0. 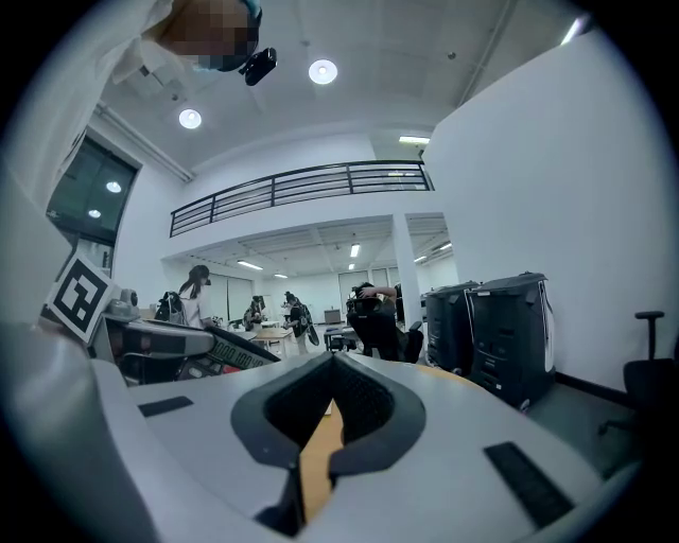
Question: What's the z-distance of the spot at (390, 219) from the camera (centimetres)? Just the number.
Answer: 246

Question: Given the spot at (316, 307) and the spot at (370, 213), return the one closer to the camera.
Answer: spot at (370, 213)

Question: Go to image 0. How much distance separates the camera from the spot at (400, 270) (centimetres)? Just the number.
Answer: 233

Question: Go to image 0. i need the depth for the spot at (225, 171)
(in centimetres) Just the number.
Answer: 285

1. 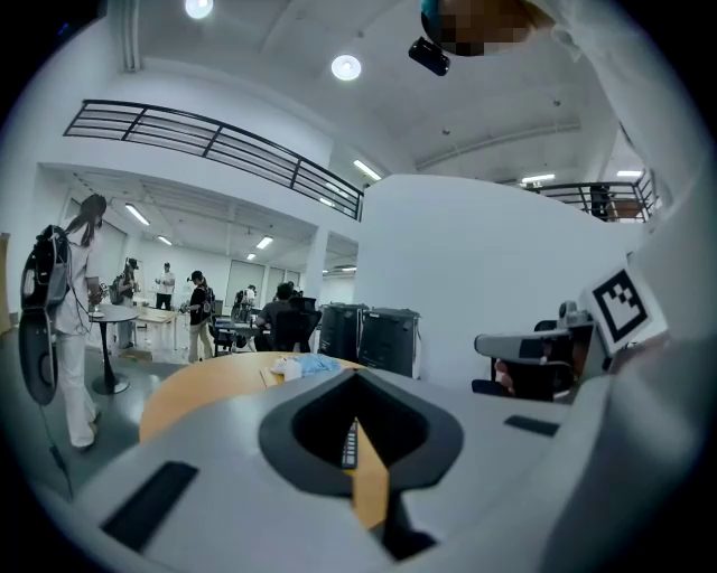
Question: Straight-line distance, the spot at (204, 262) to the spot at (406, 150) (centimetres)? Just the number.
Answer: 690

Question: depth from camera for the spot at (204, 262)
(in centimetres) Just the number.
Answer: 383

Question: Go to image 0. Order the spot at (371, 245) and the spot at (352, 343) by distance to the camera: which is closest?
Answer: spot at (352, 343)

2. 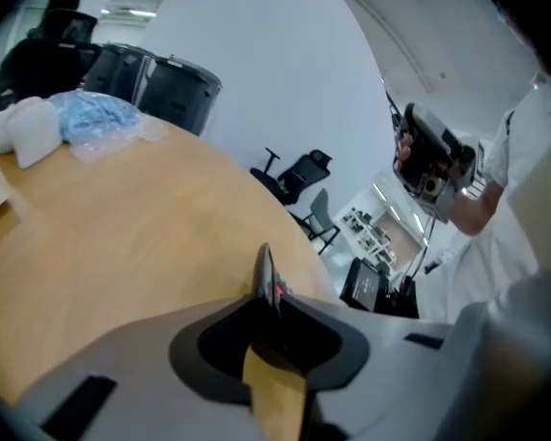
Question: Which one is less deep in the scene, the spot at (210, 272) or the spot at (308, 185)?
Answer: spot at (210, 272)

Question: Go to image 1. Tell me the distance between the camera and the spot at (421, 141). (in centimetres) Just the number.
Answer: 390

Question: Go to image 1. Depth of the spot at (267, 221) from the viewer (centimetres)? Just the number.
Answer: 284

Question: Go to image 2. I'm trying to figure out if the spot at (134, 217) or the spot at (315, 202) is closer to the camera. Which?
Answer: spot at (134, 217)

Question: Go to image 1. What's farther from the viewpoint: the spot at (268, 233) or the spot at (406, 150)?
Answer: spot at (406, 150)

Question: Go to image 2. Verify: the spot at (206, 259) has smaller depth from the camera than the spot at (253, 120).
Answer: yes

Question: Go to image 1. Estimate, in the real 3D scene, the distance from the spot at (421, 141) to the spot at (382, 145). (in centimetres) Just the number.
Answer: 132

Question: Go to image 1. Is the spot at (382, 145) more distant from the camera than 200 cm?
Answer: yes

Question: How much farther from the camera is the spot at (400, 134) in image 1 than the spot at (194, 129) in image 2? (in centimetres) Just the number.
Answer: 278

